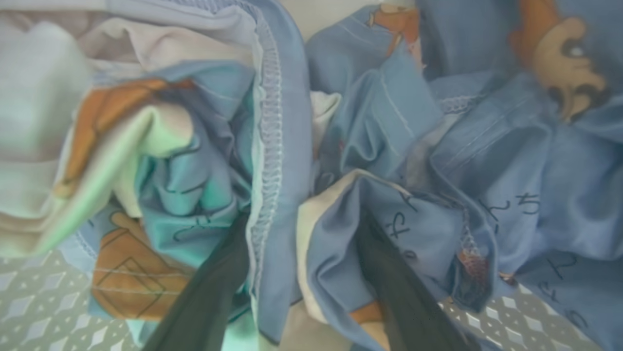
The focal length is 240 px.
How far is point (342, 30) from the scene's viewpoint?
10.5 cm

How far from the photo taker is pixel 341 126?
0.094 metres

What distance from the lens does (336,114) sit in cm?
9.5

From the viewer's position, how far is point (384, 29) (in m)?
0.101
